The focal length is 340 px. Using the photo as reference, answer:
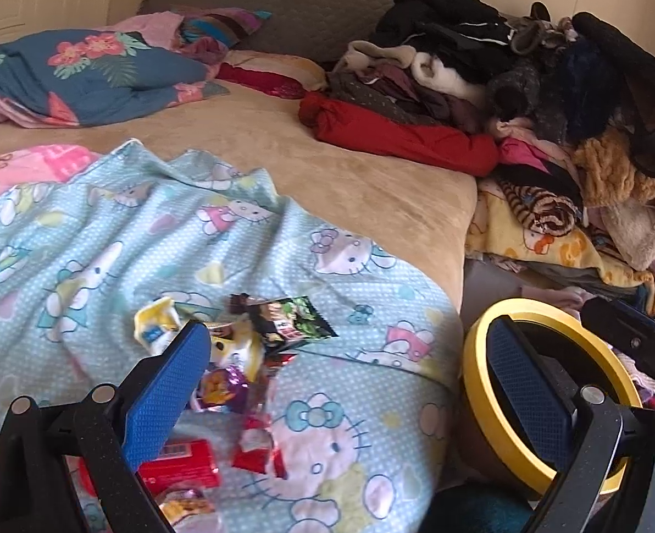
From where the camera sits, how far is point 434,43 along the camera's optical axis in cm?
81.8

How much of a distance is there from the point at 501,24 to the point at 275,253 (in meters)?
1.07

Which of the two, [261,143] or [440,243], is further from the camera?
[261,143]

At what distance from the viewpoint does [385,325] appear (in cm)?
33.6

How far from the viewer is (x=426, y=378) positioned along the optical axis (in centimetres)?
30.3

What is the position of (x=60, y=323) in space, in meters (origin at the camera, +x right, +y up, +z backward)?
(-0.236, -0.057, -0.227)

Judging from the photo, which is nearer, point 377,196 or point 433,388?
point 433,388

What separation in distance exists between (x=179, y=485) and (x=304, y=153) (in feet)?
2.13

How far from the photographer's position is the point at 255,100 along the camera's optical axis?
0.97m

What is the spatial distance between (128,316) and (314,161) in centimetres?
50.5

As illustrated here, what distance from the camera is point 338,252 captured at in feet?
1.30

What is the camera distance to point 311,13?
1221mm

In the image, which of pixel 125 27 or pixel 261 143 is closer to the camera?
pixel 261 143

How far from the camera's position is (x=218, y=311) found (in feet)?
1.00

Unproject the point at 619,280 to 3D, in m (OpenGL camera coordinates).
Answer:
(0.849, -0.070, -0.716)

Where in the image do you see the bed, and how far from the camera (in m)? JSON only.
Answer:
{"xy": [344, 179], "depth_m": 0.637}

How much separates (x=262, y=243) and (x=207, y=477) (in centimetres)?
26.8

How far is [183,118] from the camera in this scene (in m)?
0.73

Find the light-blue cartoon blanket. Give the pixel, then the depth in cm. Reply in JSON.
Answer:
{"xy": [68, 267], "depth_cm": 27.5}
